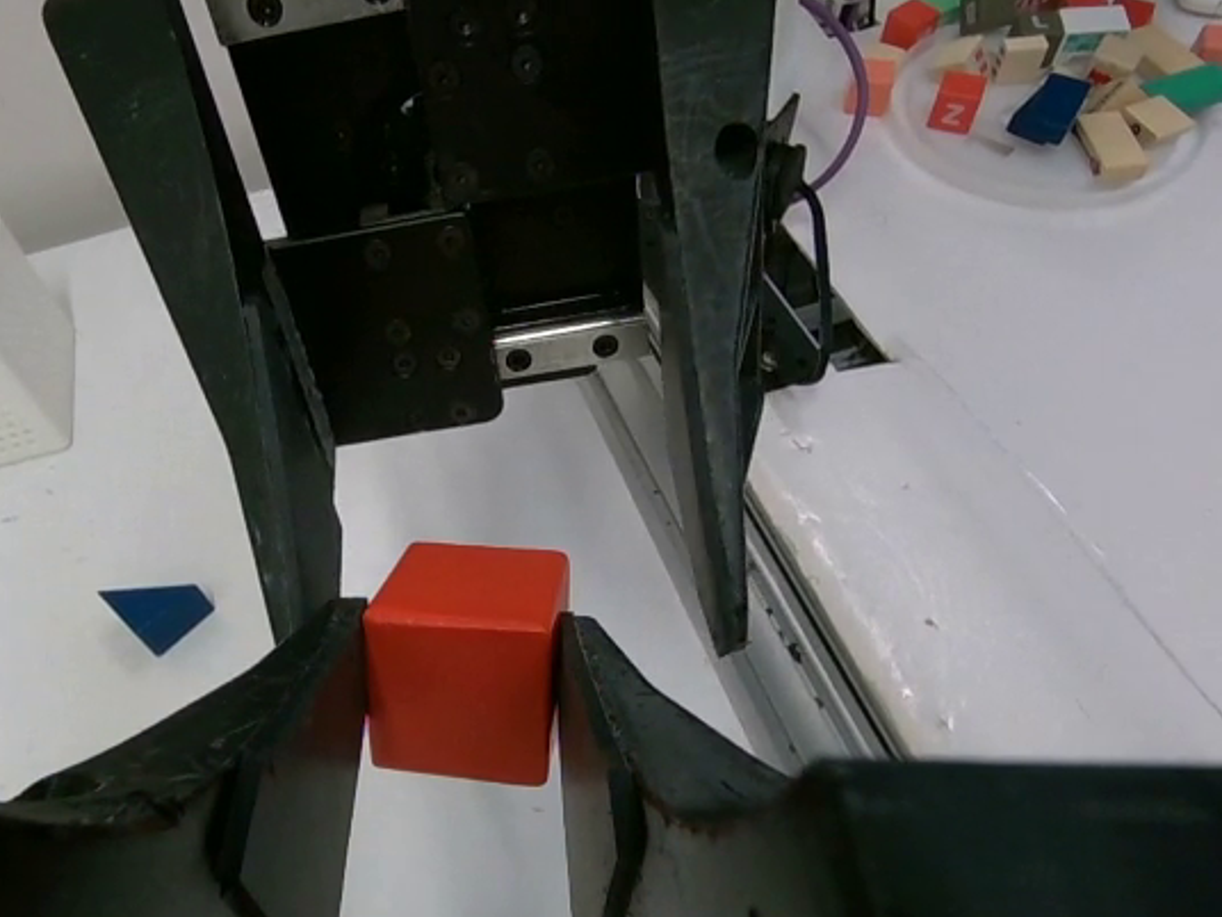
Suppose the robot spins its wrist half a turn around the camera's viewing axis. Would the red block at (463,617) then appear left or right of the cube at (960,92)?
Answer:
right
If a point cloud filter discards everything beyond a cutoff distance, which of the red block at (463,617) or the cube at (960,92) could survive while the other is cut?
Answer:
the red block
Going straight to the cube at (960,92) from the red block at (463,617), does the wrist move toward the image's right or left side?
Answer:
right
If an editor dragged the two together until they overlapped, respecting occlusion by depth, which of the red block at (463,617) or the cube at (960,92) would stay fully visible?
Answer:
the red block
